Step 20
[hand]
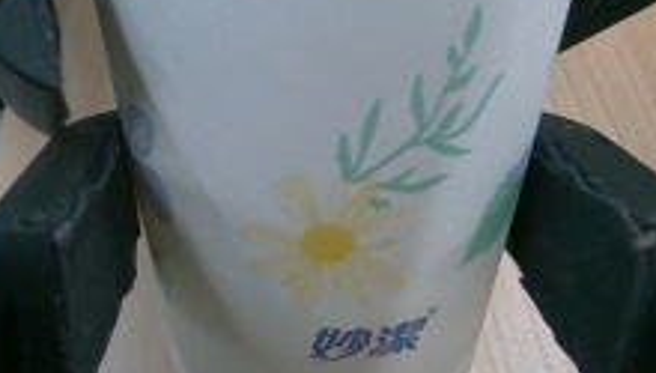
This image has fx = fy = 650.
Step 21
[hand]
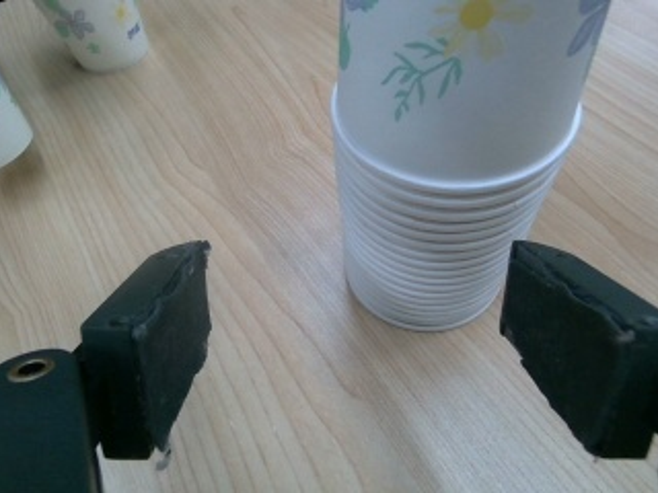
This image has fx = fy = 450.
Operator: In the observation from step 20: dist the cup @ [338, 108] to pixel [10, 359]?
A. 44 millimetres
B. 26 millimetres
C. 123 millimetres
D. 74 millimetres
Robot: A
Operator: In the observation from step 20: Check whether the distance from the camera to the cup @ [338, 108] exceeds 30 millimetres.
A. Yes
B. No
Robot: A
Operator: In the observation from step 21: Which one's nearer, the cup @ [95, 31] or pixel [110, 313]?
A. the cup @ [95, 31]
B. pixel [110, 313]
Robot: B
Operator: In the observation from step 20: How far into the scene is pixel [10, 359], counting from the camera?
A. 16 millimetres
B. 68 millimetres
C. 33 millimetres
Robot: B
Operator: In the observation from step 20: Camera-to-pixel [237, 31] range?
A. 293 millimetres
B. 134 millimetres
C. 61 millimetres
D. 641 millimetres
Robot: C
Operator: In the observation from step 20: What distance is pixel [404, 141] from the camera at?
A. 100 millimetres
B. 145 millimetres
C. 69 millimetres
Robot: C
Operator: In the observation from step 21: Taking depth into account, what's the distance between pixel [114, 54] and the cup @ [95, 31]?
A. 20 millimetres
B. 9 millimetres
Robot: A
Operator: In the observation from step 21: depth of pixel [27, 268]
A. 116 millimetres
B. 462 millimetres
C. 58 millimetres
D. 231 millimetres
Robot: D
